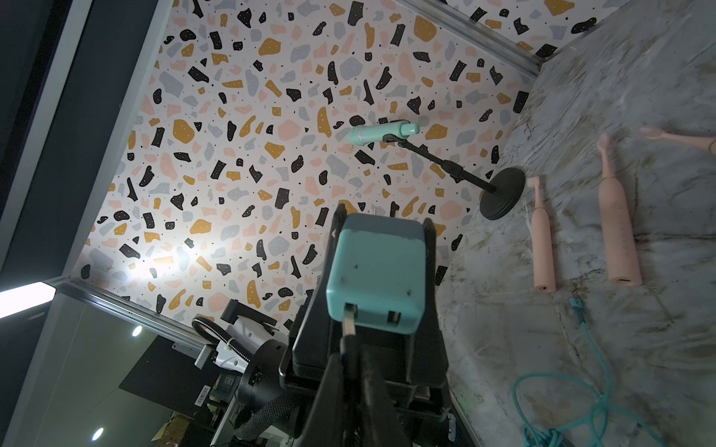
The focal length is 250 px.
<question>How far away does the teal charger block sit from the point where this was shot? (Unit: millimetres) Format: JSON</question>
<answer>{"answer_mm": 104}</answer>
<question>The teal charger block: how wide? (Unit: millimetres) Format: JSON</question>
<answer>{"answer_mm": 40}</answer>
